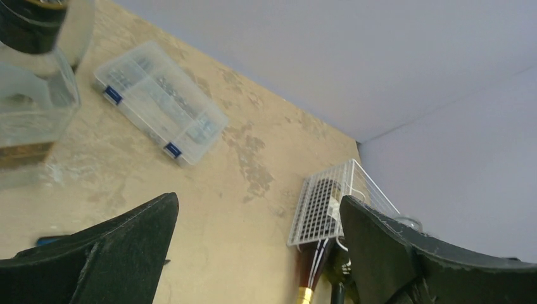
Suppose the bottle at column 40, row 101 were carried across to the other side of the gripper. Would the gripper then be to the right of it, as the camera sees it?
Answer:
No.
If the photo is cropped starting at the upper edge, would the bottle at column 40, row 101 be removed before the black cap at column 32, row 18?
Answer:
No.
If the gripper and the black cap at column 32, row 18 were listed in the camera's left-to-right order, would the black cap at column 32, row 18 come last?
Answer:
No.
